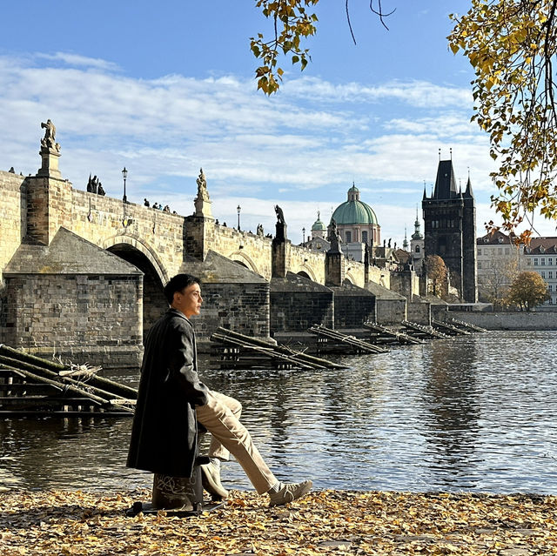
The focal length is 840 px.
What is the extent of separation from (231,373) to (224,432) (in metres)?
18.6

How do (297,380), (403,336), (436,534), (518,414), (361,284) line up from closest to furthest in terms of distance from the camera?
(436,534) → (518,414) → (297,380) → (403,336) → (361,284)

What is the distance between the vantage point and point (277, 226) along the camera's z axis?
45656mm

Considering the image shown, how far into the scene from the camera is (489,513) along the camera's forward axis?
7.09m

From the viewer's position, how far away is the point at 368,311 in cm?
4944

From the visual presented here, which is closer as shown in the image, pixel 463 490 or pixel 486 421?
pixel 463 490

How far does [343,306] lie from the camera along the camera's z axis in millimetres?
49844

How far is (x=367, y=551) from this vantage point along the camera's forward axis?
5504mm

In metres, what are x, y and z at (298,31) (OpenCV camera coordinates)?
(0.15, -1.90, 6.49)

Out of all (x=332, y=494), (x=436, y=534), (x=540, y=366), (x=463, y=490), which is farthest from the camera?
(x=540, y=366)

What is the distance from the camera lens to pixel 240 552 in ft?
18.1

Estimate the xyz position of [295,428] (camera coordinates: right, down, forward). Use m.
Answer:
(0.29, 2.56, 14.33)

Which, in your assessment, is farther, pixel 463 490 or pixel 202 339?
pixel 202 339

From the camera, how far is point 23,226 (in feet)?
74.4

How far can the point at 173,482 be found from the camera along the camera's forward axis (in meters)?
6.50

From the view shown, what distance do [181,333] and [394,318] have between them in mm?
58696

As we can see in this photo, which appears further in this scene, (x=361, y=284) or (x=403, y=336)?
(x=361, y=284)

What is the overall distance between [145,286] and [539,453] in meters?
21.6

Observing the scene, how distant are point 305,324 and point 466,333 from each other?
28.4 metres

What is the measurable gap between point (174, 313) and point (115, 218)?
69.2ft

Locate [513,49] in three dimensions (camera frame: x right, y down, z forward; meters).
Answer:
(2.24, -2.17, 7.99)

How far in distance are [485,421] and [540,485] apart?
6.00 metres

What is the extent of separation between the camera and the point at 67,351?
22.0m
